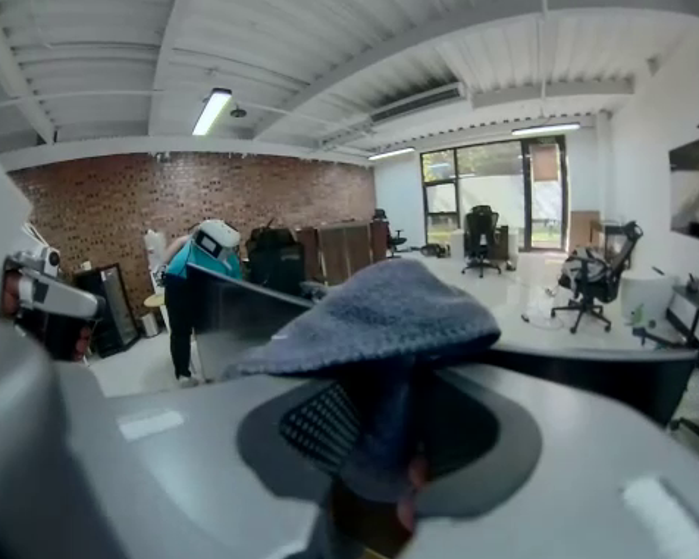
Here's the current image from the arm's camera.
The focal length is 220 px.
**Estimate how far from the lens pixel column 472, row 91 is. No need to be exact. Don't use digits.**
Two hundred thirteen centimetres.

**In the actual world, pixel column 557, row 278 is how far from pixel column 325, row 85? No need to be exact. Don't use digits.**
Four hundred twelve centimetres.

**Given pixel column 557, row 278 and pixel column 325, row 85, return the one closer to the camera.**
Pixel column 325, row 85.

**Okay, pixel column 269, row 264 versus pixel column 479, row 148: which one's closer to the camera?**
Pixel column 269, row 264.

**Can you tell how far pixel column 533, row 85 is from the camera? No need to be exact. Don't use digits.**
One hundred sixty-two centimetres.

